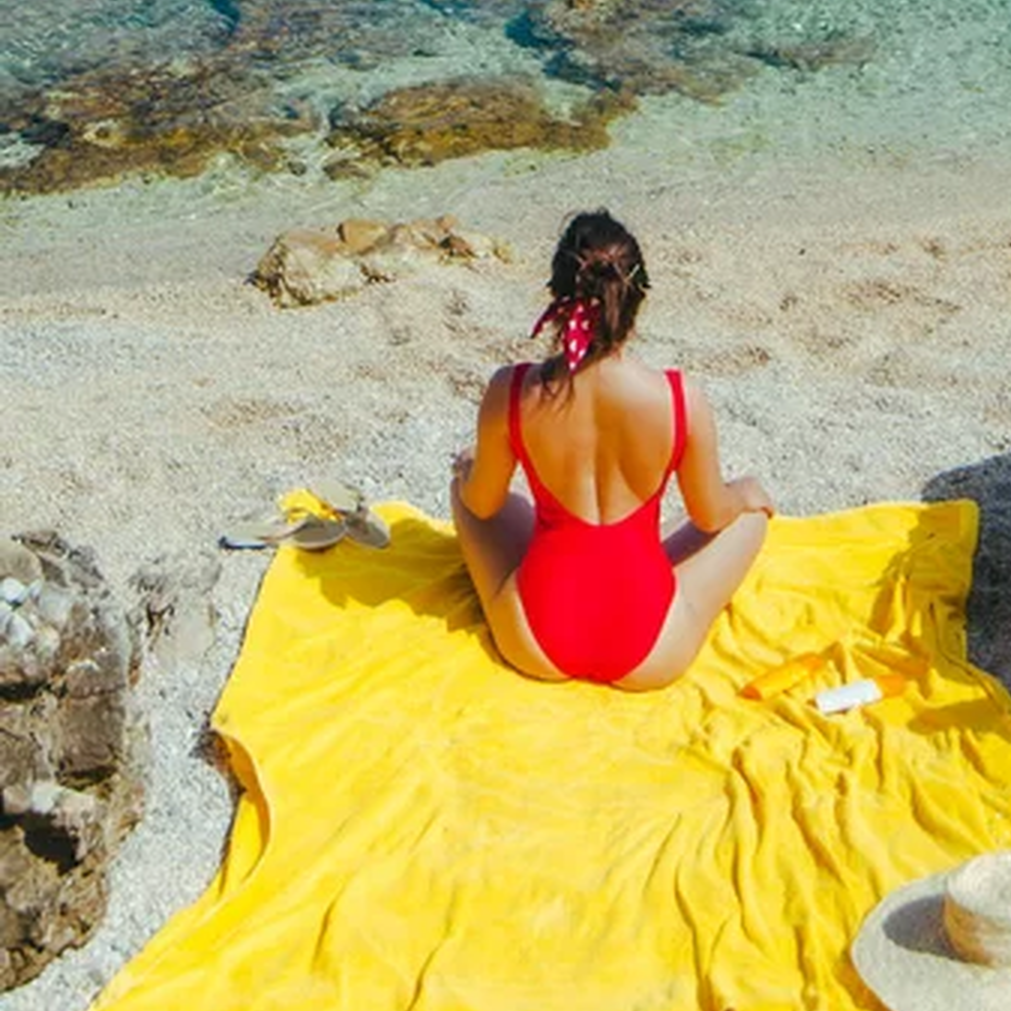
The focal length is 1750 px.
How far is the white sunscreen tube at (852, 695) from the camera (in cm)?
571.5
